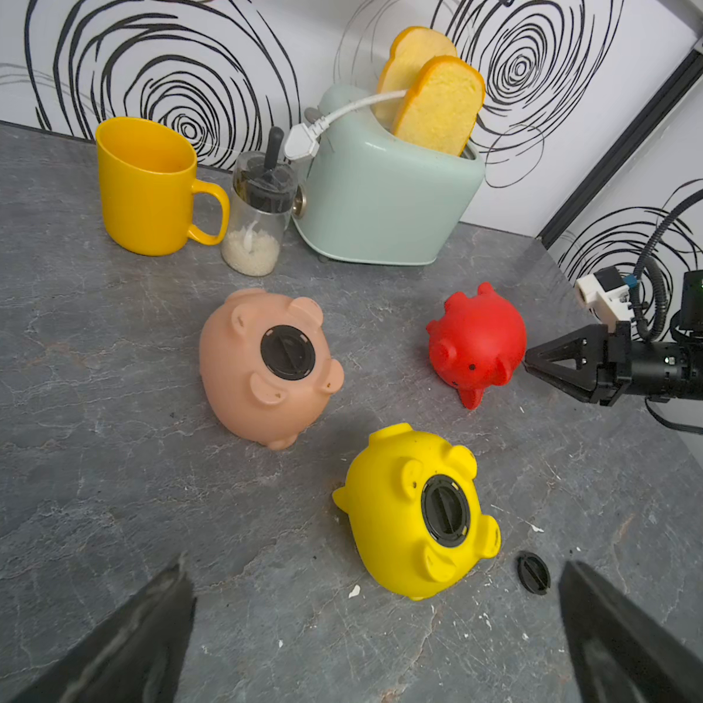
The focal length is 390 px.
Lining my fingers up with the pink piggy bank at <270, 372> takes a sideways move of 75 mm to the left.
Centering the tool tip on the red pig at <477, 340> calls for a sideways translation of 115 mm to the right.
The approach depth from the fingertips to the yellow piggy bank at <422, 531> is about 124 mm.
The approach depth from the fingertips to the red pig at <477, 340> is about 334 mm.
To line the gripper up with the yellow piggy bank at <422, 531>, it needs to move 33 mm to the right.
